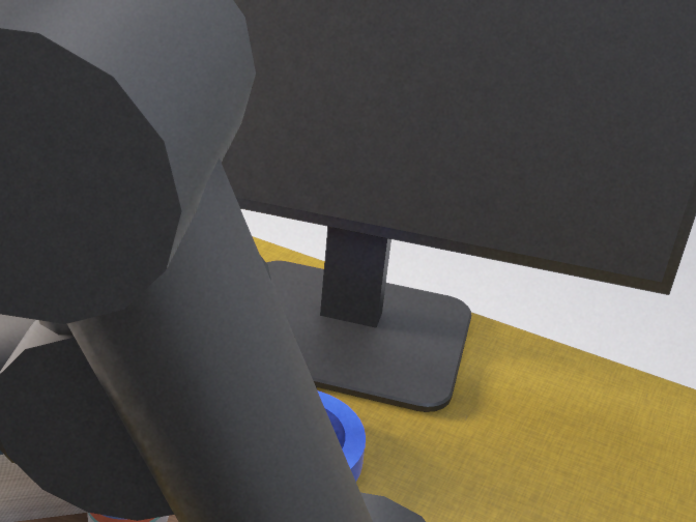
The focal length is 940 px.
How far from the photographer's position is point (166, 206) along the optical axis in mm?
293

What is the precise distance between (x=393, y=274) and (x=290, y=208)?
62.08 inches

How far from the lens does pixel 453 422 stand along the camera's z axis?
0.80 m

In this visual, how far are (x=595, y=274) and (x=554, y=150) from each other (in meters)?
0.12

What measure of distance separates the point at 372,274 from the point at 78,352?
1.598 feet

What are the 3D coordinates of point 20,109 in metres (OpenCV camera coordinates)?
(-0.099, -0.046, 0.280)

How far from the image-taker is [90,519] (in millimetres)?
664

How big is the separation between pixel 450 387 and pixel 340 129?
0.794ft

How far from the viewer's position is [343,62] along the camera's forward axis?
0.74 meters

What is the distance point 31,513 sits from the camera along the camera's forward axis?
0.67 m

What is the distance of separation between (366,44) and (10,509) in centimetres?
43.4

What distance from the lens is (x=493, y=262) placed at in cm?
248.2

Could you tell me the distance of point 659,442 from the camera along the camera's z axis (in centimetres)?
80.3

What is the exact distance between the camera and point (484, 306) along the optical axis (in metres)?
2.31

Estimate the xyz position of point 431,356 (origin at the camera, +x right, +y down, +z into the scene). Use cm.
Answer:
(7.5, 8.7, 85.5)

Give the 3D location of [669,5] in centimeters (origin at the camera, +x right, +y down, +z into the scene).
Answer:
(22.3, -17.7, 66.3)

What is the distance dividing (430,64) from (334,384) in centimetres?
28.2

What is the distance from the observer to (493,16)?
2.284ft
